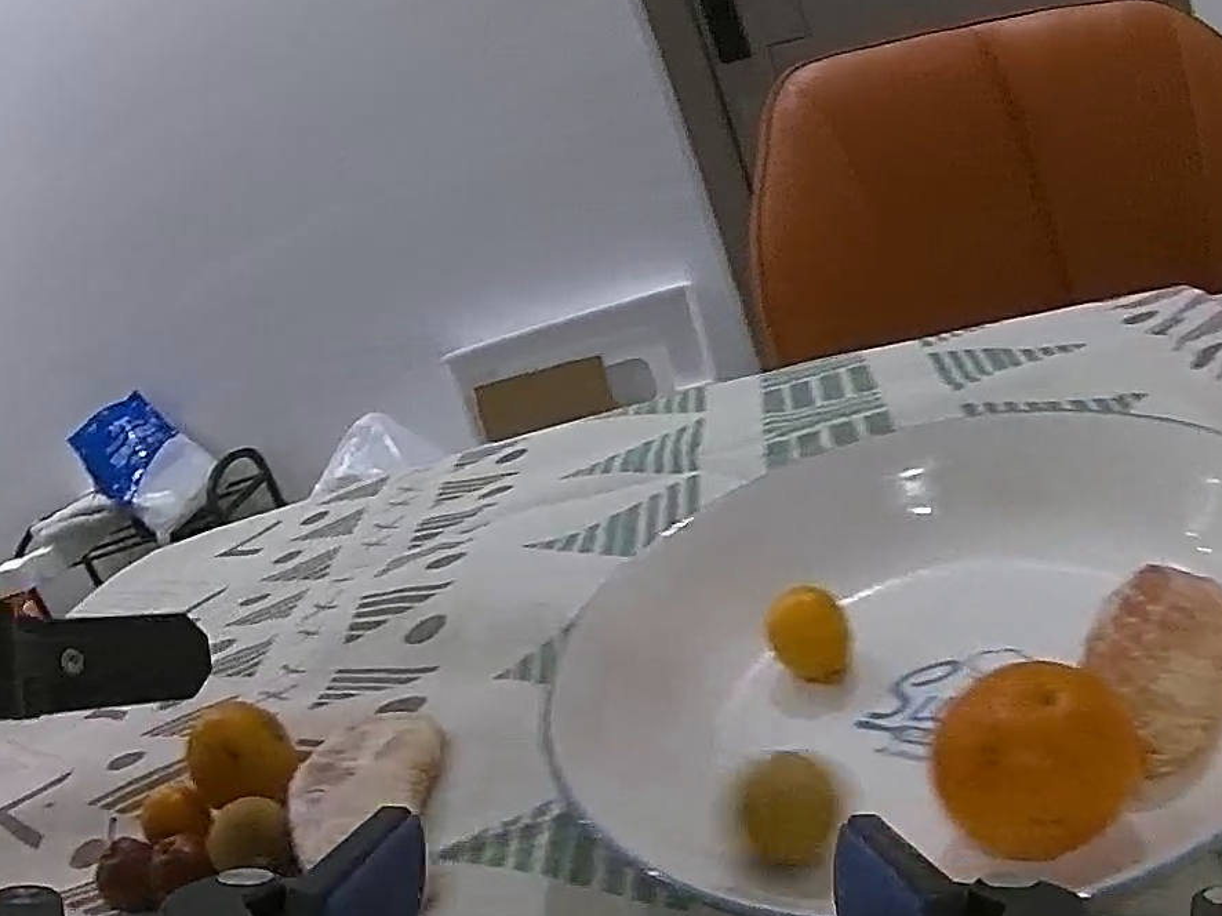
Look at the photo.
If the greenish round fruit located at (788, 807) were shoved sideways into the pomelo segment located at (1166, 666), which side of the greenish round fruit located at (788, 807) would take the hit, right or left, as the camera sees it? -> right
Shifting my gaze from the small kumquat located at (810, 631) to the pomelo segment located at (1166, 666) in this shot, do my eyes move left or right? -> right
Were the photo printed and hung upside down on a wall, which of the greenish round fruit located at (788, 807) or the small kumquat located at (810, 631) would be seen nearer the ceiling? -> the greenish round fruit
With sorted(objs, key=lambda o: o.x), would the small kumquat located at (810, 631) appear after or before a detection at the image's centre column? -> after
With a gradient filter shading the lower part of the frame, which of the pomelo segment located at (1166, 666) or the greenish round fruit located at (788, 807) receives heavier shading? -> the greenish round fruit
